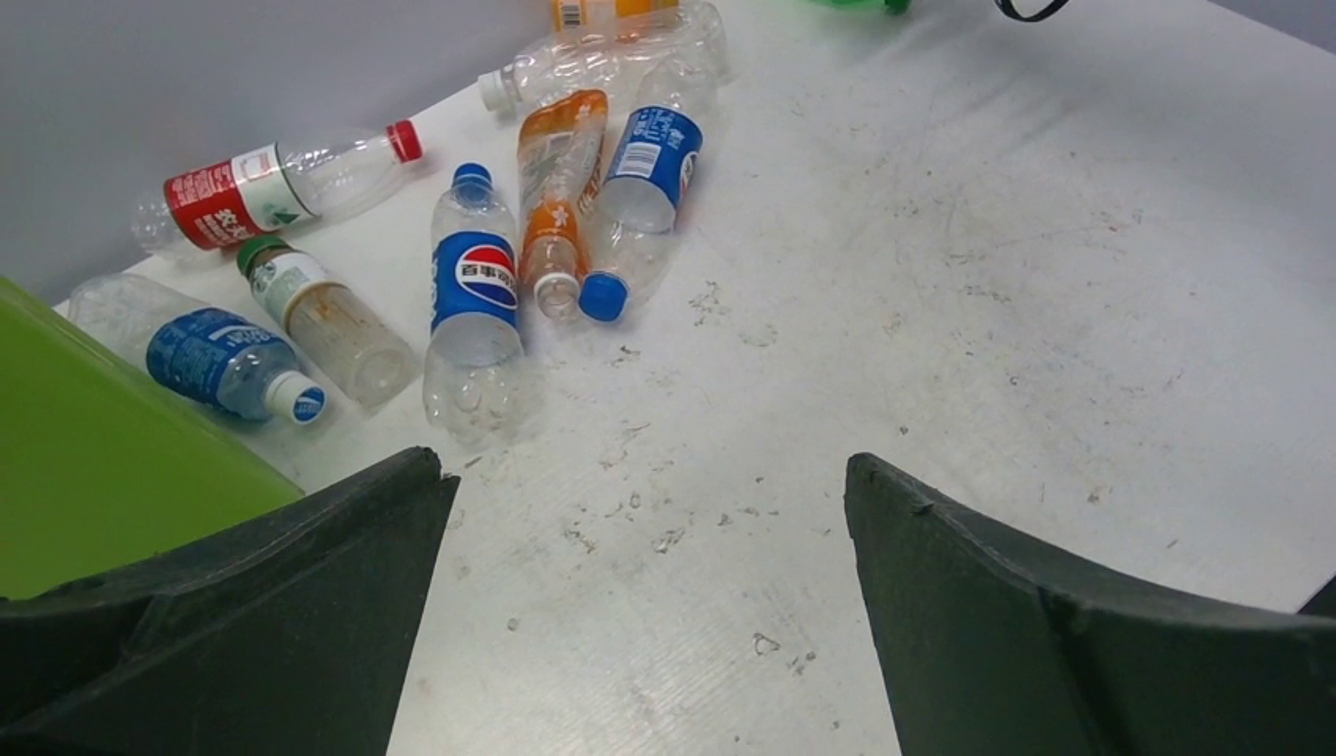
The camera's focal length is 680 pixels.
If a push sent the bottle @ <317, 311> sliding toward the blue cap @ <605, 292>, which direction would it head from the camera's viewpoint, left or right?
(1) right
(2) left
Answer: 1
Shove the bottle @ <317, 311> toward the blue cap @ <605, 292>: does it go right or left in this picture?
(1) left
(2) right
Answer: 2
